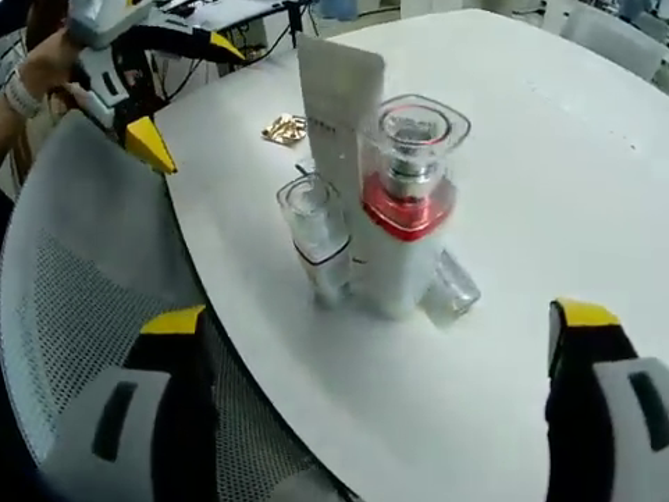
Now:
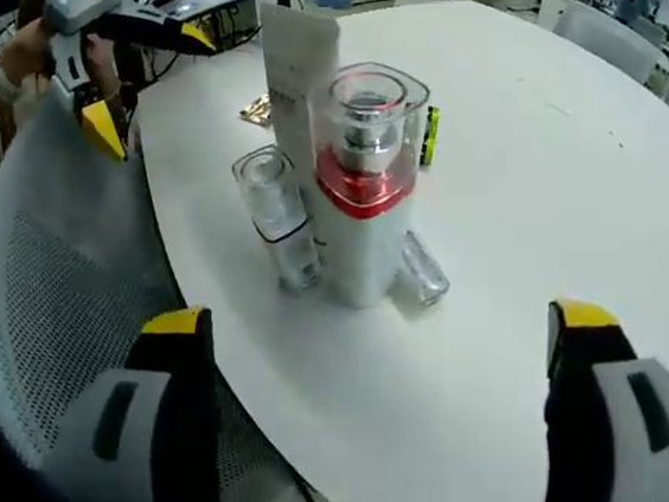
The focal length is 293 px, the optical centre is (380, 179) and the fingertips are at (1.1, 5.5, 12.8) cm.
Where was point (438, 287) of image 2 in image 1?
[469, 297]
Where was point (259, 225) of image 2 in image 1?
[302, 249]
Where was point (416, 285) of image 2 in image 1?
[449, 296]
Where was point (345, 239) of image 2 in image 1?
[386, 259]
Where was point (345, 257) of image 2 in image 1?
[384, 275]
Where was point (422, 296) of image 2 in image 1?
[454, 306]
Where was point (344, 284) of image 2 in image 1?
[380, 298]
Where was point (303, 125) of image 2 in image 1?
[348, 154]
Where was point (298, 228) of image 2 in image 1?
[340, 250]
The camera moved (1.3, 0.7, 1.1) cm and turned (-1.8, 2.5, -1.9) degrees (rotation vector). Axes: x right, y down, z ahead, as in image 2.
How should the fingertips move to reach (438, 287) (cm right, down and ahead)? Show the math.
In image 1: (469, 297)
Lens distortion: too large to triangulate
Estimated depth: about 19.4 cm
Right of the camera: about 4.0 cm
Down from the camera: about 7.6 cm
Offset = (right, down, depth) - fingertips = (4.0, 7.6, 19.4) - (1.1, 5.5, 12.8) = (2.9, 2.1, 6.6) cm
If I closed now, would that point be between the fingertips? no
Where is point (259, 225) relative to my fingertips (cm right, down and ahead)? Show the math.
In image 1: (302, 249)
Lens distortion: too large to triangulate
Estimated depth: about 14.5 cm
Right of the camera: about -6.4 cm
Down from the camera: about 2.5 cm
Offset = (right, down, depth) - fingertips = (-6.4, 2.5, 14.5) - (1.1, 5.5, 12.8) = (-7.5, -3.0, 1.7) cm
If I closed now, would that point be between the fingertips? no
